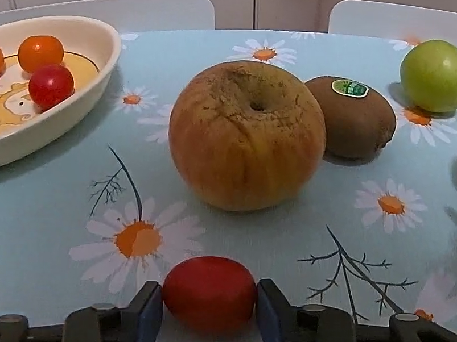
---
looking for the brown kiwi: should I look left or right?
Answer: right
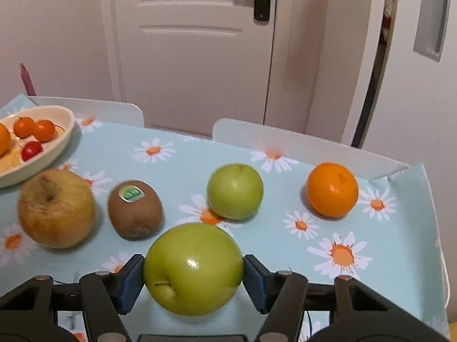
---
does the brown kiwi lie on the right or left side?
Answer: left
